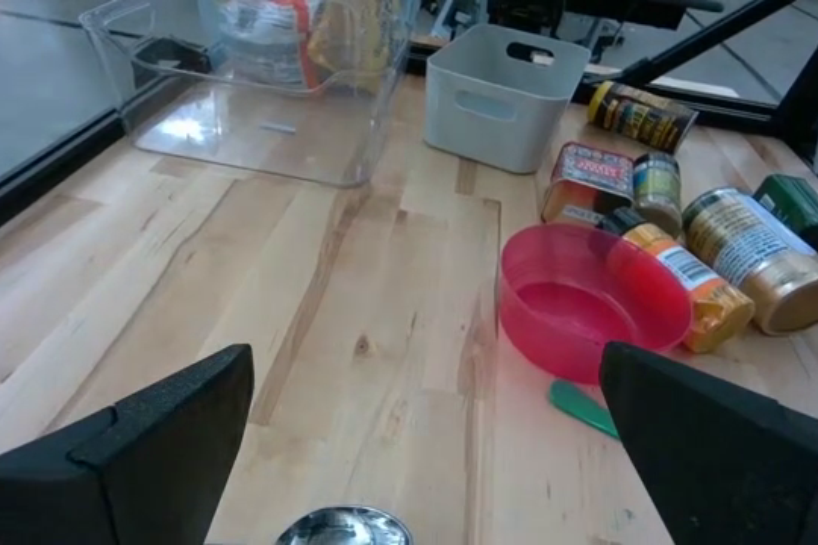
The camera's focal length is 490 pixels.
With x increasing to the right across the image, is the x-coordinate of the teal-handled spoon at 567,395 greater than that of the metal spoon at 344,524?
yes

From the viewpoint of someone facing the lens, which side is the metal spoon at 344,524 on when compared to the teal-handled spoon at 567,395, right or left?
right

